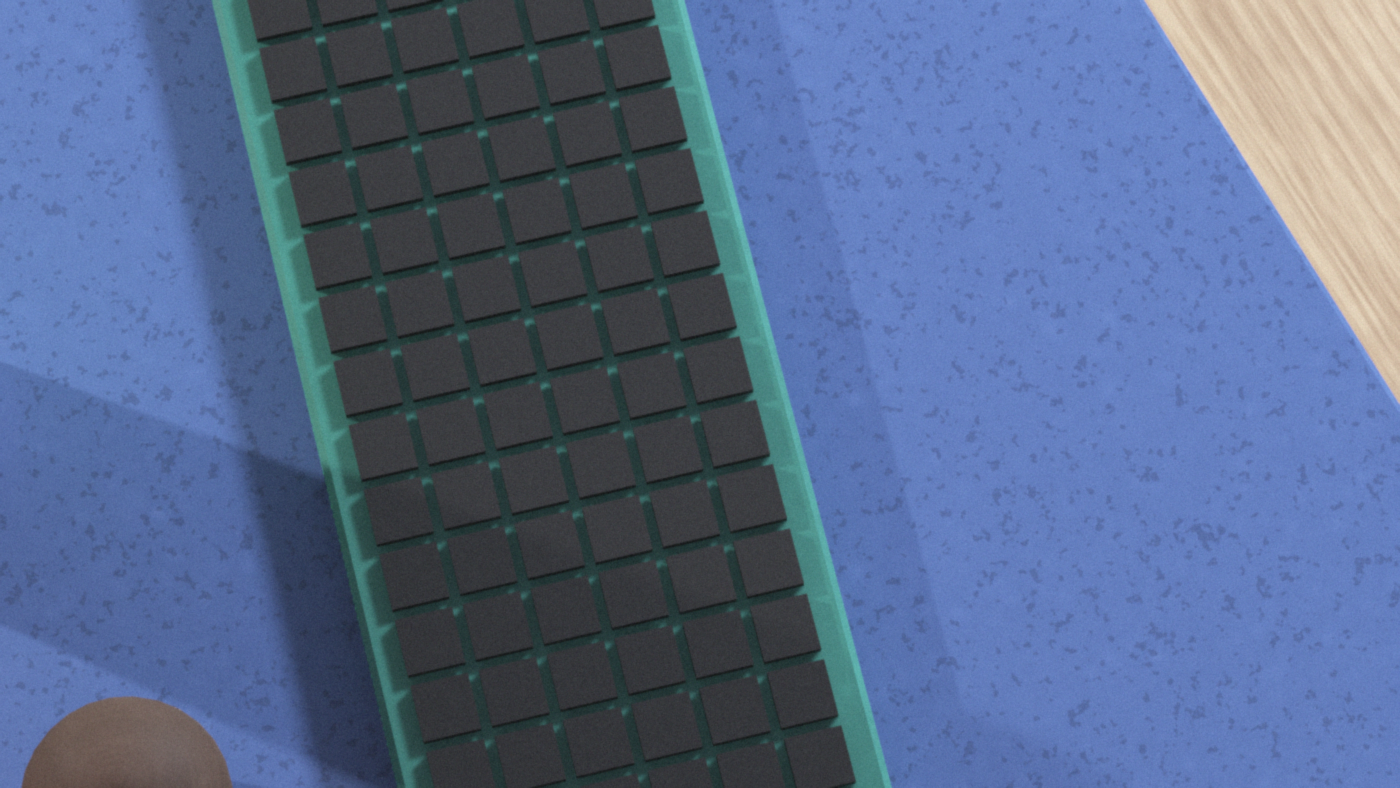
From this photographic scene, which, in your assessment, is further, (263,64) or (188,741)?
(263,64)

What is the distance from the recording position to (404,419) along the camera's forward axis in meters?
1.443

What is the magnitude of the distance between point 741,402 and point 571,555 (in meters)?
0.065

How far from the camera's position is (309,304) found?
1.455 m

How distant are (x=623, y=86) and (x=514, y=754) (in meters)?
0.195

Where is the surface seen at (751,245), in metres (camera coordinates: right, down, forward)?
(0.015, -0.042, 1.478)

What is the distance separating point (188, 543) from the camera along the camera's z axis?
1.448m

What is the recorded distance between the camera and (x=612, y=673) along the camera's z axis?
142.6cm

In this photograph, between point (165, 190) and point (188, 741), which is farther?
point (165, 190)

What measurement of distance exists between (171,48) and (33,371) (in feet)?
0.338

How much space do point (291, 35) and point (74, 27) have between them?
6.5cm

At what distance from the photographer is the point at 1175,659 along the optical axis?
1445mm

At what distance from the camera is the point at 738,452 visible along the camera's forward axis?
1.442m

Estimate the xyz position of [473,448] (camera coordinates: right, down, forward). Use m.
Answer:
(-0.062, 0.015, 1.441)

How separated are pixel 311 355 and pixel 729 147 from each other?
0.135 m

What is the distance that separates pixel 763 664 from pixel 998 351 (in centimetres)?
11.7

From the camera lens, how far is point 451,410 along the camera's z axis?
4.737ft

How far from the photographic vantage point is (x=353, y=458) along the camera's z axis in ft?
4.732

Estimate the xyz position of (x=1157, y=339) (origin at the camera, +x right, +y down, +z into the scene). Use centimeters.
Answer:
(12.9, -1.5, 147.2)

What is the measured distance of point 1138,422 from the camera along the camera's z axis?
57.68 inches
